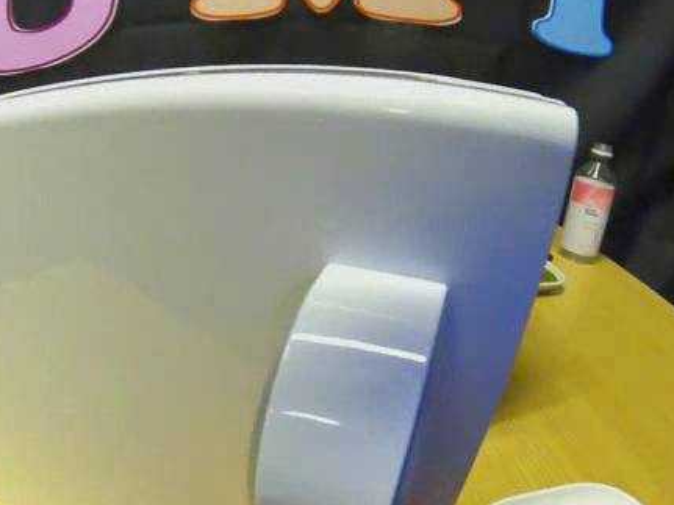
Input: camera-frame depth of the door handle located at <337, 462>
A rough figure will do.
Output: ~2 inches.
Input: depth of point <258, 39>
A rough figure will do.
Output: ~24 inches.
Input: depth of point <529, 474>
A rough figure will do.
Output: ~11 inches.
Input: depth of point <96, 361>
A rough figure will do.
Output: ~4 inches.
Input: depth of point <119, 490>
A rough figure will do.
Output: ~5 inches.
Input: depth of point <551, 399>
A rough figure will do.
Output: ~14 inches.
